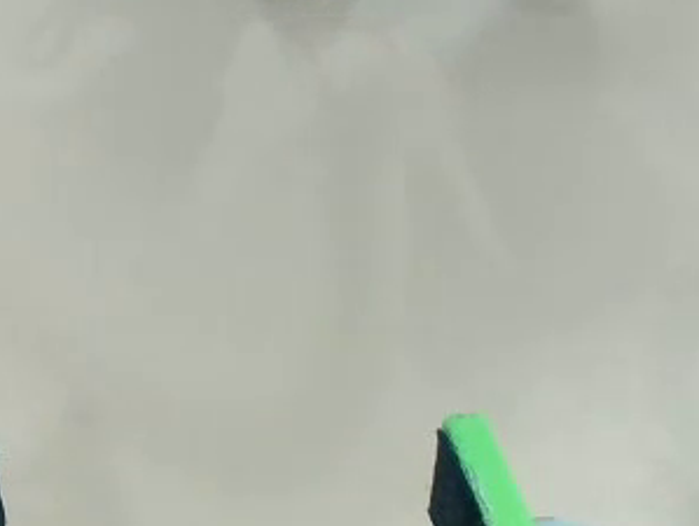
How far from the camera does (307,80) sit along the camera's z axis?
14.72 inches

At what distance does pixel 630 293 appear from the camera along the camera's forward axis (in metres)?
0.373

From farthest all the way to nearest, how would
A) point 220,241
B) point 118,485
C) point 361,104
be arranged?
point 361,104
point 220,241
point 118,485

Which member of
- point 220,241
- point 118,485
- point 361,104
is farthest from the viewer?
point 361,104

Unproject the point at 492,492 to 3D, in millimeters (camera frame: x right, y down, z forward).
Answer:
(21, 33, 118)

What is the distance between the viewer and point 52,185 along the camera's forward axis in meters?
0.345

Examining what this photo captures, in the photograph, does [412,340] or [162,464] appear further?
[412,340]

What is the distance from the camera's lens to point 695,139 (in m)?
0.398

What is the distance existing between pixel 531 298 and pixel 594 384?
4.7 centimetres

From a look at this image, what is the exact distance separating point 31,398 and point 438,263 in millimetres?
178

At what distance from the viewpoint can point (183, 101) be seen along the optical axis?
14.29 inches

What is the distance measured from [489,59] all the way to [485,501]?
30.7 centimetres

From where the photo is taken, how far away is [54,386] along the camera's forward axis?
12.82 inches

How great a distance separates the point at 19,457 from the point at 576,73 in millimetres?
305

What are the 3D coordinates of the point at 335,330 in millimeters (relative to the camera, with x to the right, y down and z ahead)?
(-5, 28, 349)

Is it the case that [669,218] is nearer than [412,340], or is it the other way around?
[412,340]

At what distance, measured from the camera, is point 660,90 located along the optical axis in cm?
40.2

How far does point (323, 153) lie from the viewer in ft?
1.203

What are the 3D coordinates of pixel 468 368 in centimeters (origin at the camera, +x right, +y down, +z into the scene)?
(5.1, 4.4, 35.3)

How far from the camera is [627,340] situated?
14.45 inches

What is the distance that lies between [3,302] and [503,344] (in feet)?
0.691

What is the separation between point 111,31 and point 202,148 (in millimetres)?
72

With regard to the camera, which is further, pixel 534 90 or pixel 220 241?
pixel 534 90
